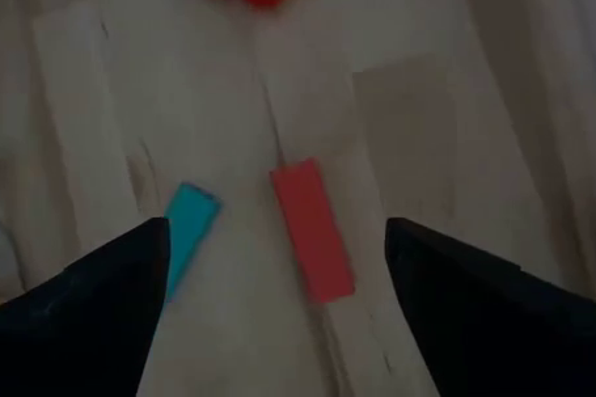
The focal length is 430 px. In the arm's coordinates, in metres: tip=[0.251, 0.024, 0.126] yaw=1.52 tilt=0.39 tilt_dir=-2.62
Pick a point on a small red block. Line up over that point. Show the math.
Small red block: pixel (296, 180)
Spot straight below the gripper: (311, 190)
Gap right in the image ~ -0.007 m
Gap up in the image ~ 0.006 m
Image right, in the arm's axes = (cos(yaw), sin(yaw)) = (cos(1.52), sin(1.52)) = (0.051, 0.999)
Image up, in the arm's axes = (-sin(yaw), cos(yaw)) = (-0.999, 0.051)
Move = gap right * image right + gap up * image up = -0.007 * (0.051, 0.999) + 0.006 * (-0.999, 0.051) = (-0.006, -0.007) m
New position = tip + move = (0.251, 0.024) + (-0.006, -0.007) = (0.245, 0.017) m
Distance to move = sqrt((-0.006)**2 + (-0.007)**2) = 0.009 m
Lined up before the move (within 0.02 m)? 0.009 < 0.02, so yes
